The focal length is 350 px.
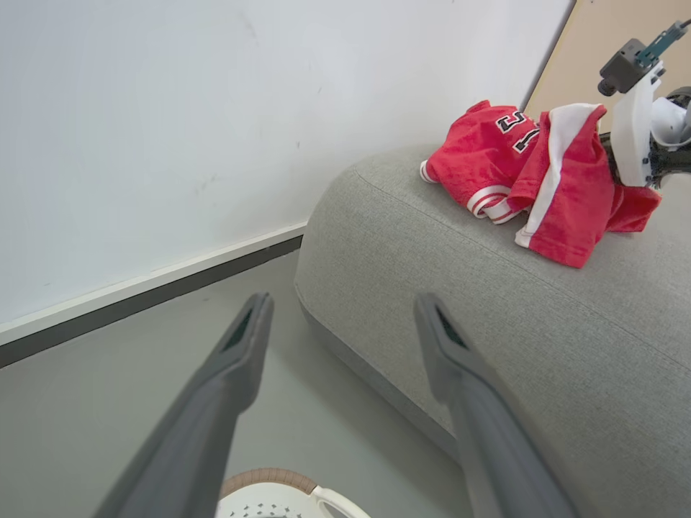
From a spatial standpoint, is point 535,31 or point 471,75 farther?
point 535,31

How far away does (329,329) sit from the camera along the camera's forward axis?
517mm

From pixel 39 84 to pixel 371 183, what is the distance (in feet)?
1.220

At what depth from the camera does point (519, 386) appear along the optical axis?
0.349 metres

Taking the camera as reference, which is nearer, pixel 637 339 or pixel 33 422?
pixel 637 339

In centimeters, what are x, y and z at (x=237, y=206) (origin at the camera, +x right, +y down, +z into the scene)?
(-19.8, -9.7, 64.6)

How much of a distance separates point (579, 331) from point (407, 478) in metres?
0.315

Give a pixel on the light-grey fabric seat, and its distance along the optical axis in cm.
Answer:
(594,346), 31.5 cm

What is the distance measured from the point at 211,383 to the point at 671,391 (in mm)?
384

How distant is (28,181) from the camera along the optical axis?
379mm

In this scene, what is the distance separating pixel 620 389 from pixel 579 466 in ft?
0.302

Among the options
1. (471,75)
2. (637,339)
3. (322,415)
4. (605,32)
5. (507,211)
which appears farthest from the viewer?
(605,32)

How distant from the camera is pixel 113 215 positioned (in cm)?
47.5

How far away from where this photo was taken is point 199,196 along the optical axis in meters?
0.570

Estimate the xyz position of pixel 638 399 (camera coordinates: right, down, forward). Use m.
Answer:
(0.256, 0.123, 0.296)

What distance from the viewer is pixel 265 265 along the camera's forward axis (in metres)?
0.781

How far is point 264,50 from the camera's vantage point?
52.1 centimetres

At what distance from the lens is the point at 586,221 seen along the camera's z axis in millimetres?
335
